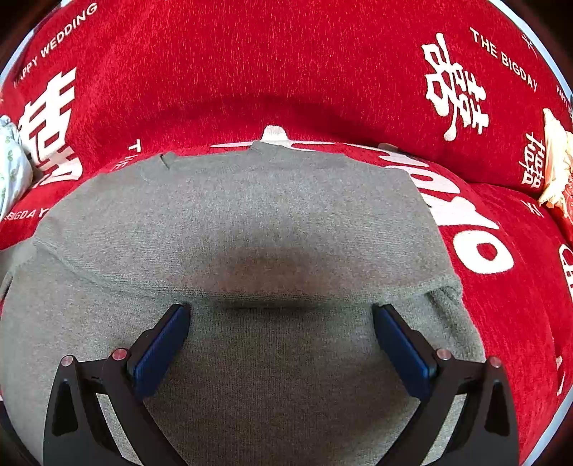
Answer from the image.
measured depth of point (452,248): 5.9 inches
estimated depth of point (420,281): 4.1 inches
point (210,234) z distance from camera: 5.7 inches
